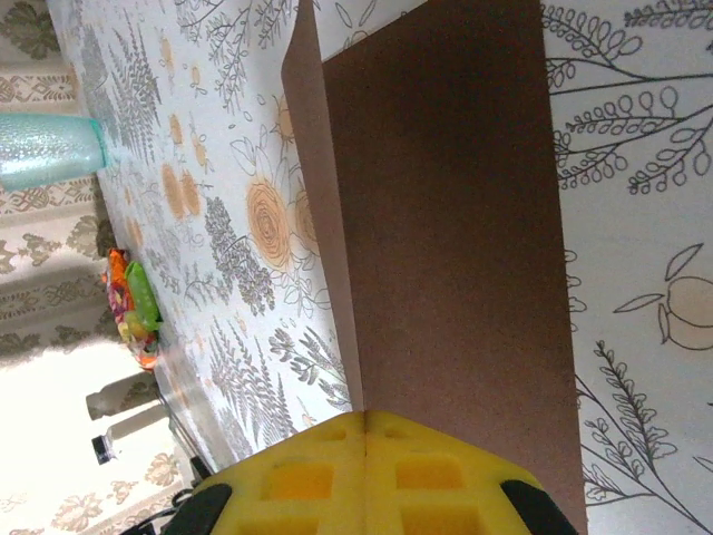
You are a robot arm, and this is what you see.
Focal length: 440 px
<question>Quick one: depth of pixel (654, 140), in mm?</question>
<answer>Roughly 72 mm from the viewpoint.</answer>
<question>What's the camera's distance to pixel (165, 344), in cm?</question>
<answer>That's 52 cm.</answer>
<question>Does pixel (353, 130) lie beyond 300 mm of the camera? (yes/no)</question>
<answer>No</answer>
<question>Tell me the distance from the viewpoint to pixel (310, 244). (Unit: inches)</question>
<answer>Roughly 7 in.</answer>
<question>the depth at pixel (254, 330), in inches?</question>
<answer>That's 10 in.</answer>
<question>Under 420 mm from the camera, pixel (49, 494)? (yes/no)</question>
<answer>No</answer>
